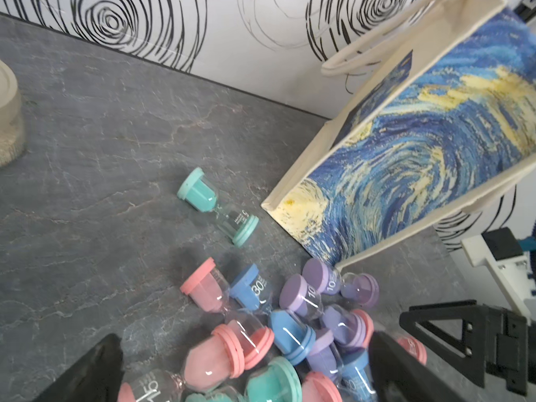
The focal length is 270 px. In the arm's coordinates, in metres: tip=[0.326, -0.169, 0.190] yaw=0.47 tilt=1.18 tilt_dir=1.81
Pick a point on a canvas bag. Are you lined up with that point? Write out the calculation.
Canvas bag: pixel (468, 104)
Spot straight below the gripper: (145, 375)
Gap right in the image ≈ 0.211 m
Gap up in the image ≈ 0.195 m
Image right, in the arm's axes = (cos(yaw), sin(yaw)) = (cos(0.47), sin(0.47)) = (0.892, 0.453)
Image up, in the arm's axes = (-sin(yaw), cos(yaw)) = (-0.453, 0.892)
Move = gap right × image right + gap up × image up = 0.211 × (0.892, 0.453) + 0.195 × (-0.453, 0.892) = (0.100, 0.270) m
New position = tip + move = (0.326, -0.169) + (0.100, 0.270) = (0.426, 0.101) m
Distance to move = √(0.100² + 0.270²) = 0.288 m
Lined up (within 0.02 m)? 0.288 ≥ 0.02, so no
